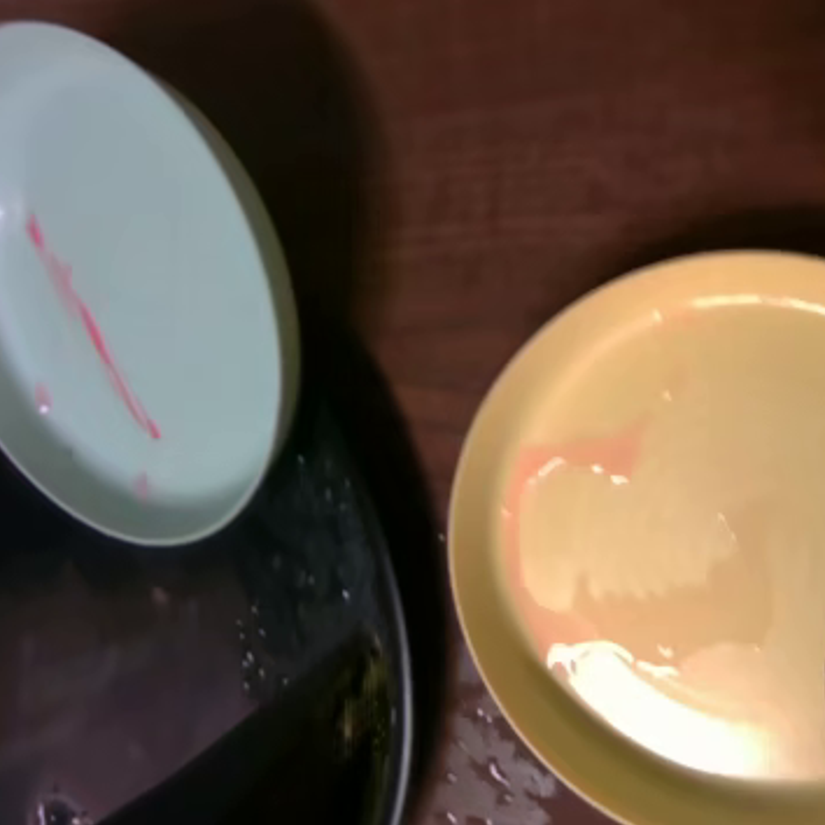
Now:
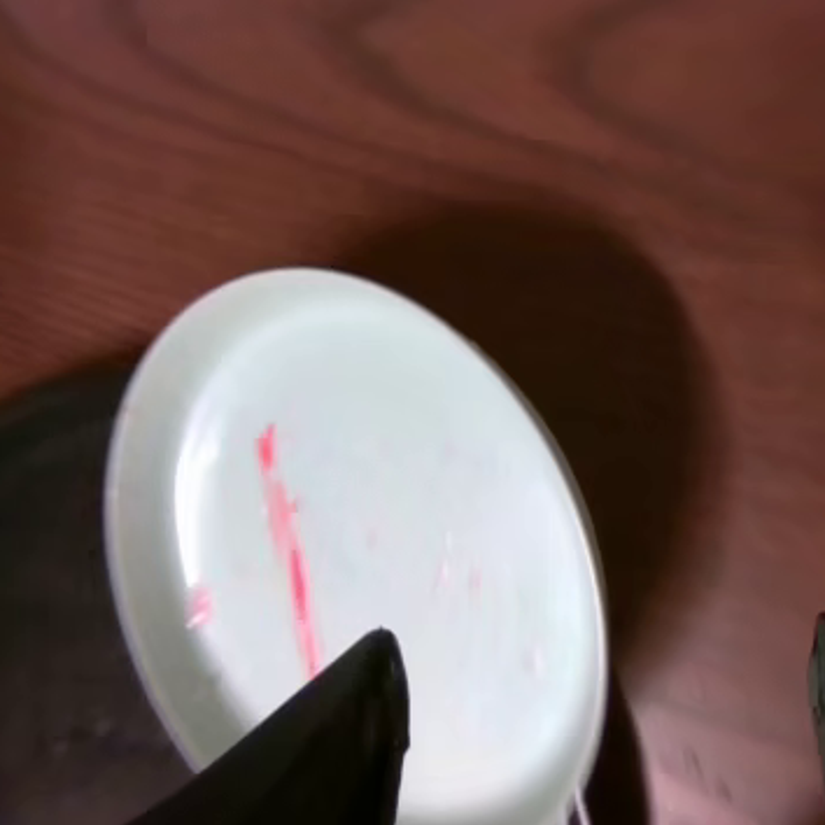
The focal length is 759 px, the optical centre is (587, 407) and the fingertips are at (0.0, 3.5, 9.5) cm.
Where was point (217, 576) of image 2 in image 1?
[39, 349]
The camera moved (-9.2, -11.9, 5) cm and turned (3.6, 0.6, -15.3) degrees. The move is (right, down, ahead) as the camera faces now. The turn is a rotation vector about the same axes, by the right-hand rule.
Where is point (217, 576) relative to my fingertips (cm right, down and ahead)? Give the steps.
In image 1: (39, 349)
Lens distortion: small
Corrected for the turn = (39, 349) rotated by (-3.6, -0.6, 15.3) degrees = (60, 253)
Disparity in y = 253 − 576 = -323 px
Pixels from centre = 253 − 407 = -154 px
Depth = (focal length × move down − pixels from centre × move ahead) ÷ disparity = (759 × (-11.9) − (-154) × 5) ÷ (-323) = (-9032.1 − (-770)) ÷ (-323) = -8262.1 ÷ (-323) = 25.6 cm
Right of the camera ≈ -12.6 cm
Down from the camera ≈ 5.8 cm
From the fingertips = (right, down, depth) − fingertips = (-12.6, 5.8, 25.6) − (0.0, 3.5, 9.5) = (-12.6, 2.3, 16.1) cm
If I closed now, would that point be between the fingertips? no
